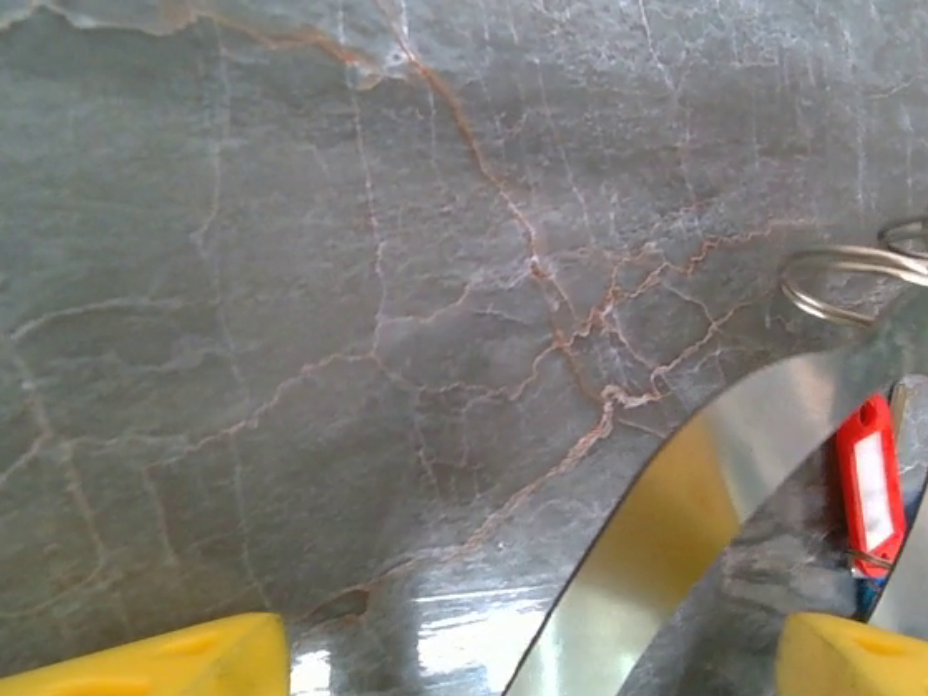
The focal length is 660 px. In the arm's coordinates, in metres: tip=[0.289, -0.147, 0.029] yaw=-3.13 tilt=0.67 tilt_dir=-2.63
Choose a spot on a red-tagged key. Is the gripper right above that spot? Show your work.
Red-tagged key: pixel (865, 441)
Going straight down, the gripper lands at: (464, 592)
Error right in the picture ≈ 0.104 m
Error up in the picture ≈ 0.014 m
Picture right, in the arm's axes = (cos(yaw), sin(yaw)) = (cos(-3.13), sin(-3.13)) = (-1.000, -0.012)
Picture up, in the arm's axes = (-sin(yaw), cos(yaw)) = (0.012, -1.000)
Move = error right × picture right + error up × picture up = 0.104 × (-1.000, -0.012) + 0.014 × (0.012, -1.000) = (-0.104, -0.015) m
Goal = tip + move = (0.289, -0.147) + (-0.104, -0.015) = (0.185, -0.162) m
Length of the move = √((-0.104)² + (-0.015)²) = 0.105 m
Lined up (within 0.02 m)? 0.105 ≥ 0.02, so no
